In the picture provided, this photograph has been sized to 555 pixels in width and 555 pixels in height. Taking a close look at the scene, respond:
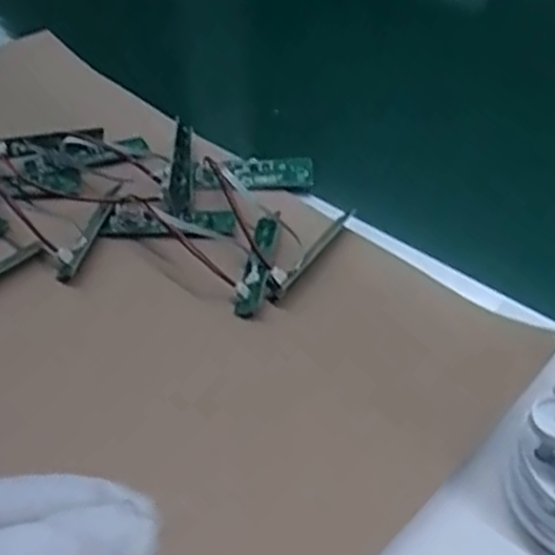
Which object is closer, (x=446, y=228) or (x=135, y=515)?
(x=135, y=515)

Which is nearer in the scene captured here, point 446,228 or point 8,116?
point 8,116

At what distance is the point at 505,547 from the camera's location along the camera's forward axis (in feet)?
1.07

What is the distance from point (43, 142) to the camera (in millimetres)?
518

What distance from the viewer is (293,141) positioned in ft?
4.41

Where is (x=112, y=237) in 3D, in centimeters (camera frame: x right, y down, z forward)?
(-9.9, -2.5, 47.3)

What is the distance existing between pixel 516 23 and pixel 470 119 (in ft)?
0.57

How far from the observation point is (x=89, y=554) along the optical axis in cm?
19.0

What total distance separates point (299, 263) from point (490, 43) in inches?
40.05

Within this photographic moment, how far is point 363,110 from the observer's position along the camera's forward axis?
4.499 ft

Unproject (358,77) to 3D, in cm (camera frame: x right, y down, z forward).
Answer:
(14.1, -34.7, 135.9)

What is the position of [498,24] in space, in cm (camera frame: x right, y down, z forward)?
(36.9, -42.2, 131.5)

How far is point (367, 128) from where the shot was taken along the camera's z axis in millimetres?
1384

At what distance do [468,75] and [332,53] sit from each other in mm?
239

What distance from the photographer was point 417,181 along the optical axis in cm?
145.2

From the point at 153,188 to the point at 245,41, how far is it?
869 millimetres

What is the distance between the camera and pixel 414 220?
4.826ft

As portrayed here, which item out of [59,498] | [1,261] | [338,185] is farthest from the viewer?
[338,185]

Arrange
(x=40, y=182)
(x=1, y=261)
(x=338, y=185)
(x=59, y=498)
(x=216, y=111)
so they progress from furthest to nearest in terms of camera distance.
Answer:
(x=338, y=185) > (x=216, y=111) > (x=40, y=182) > (x=1, y=261) > (x=59, y=498)

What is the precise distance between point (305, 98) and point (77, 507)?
121.1 cm

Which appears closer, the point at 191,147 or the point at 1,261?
the point at 1,261

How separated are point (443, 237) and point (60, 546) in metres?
1.37

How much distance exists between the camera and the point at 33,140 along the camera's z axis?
20.39 inches
